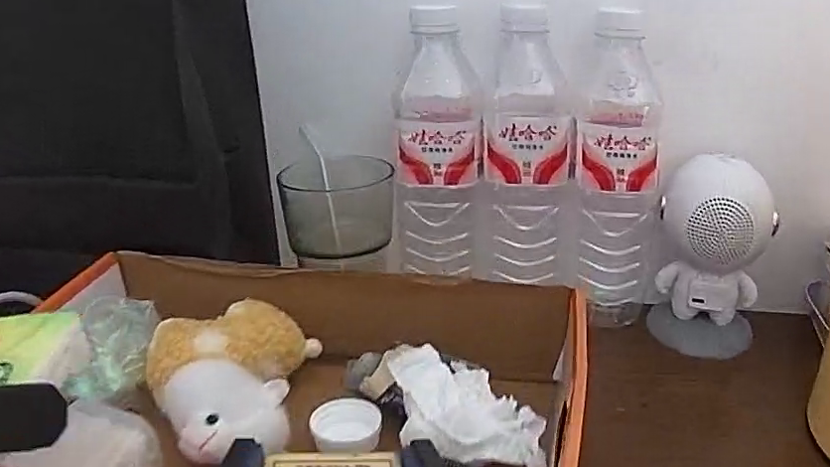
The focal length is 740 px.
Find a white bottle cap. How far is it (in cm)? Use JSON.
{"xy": [346, 424], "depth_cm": 41.0}
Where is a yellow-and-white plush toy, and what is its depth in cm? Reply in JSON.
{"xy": [222, 373], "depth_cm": 40.7}
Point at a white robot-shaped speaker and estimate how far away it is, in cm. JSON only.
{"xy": [714, 243], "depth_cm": 43.7}
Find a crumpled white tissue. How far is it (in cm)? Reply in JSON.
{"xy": [466, 388], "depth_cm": 39.4}
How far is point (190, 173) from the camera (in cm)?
48.0
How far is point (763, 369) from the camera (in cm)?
44.2
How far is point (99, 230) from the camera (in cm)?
52.8
